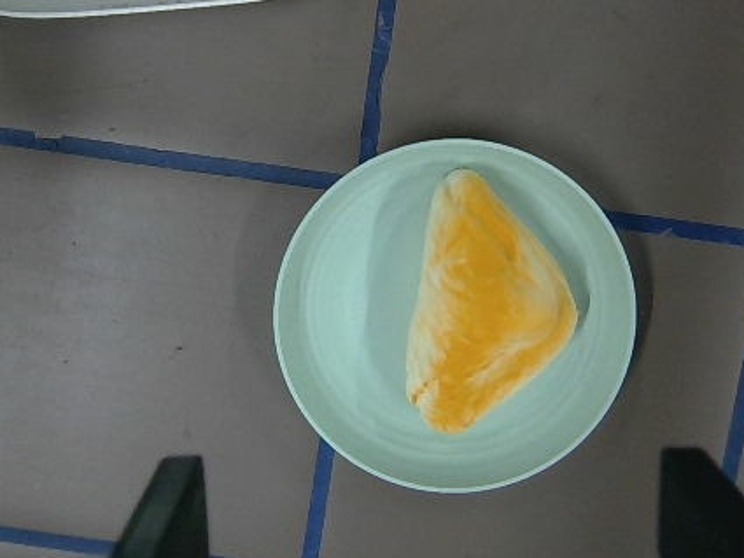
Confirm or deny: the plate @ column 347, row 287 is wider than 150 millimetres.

yes

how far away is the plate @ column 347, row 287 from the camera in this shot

~0.464 metres

